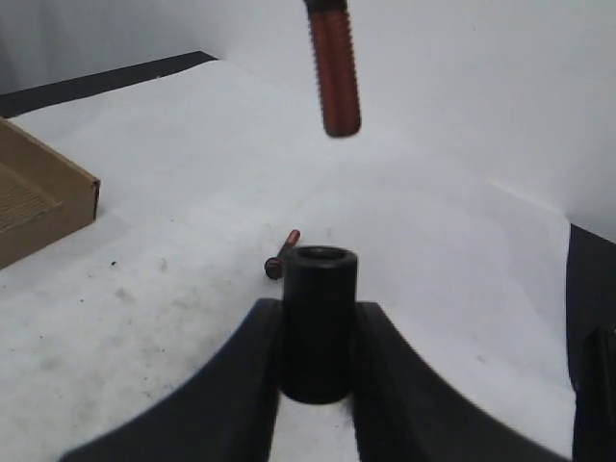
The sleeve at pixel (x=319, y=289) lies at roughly 10.7 centimetres from the camera.
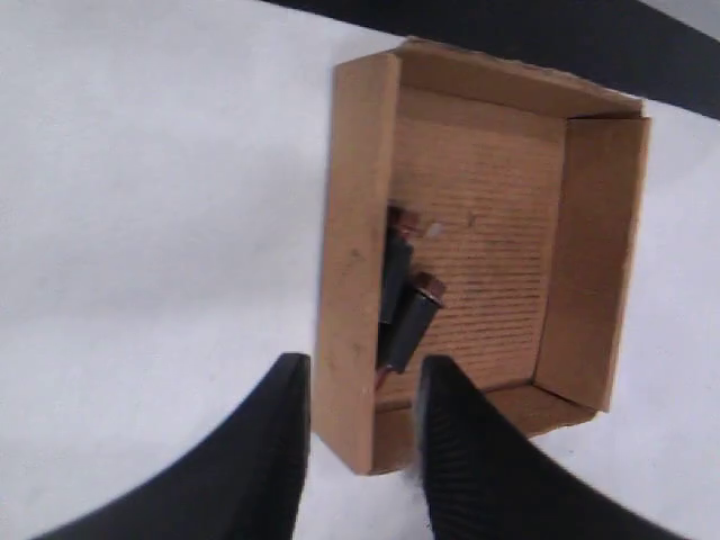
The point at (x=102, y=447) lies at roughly 19.3 centimetres from the camera.
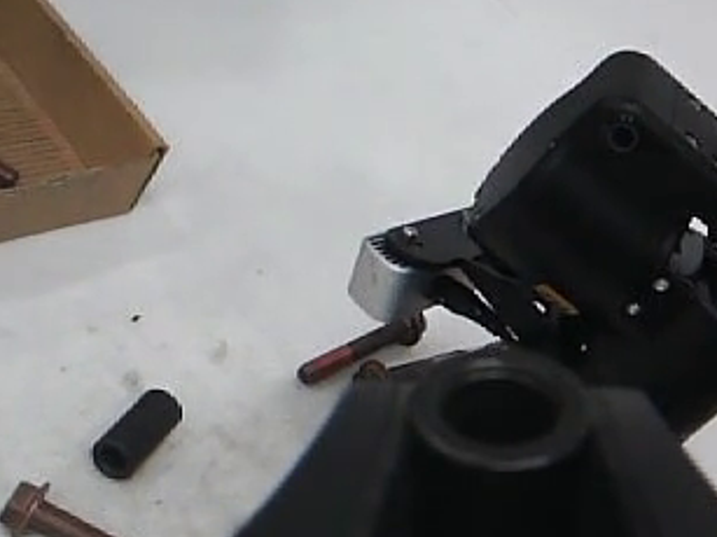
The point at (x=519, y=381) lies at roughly 11.1 centimetres from the camera.
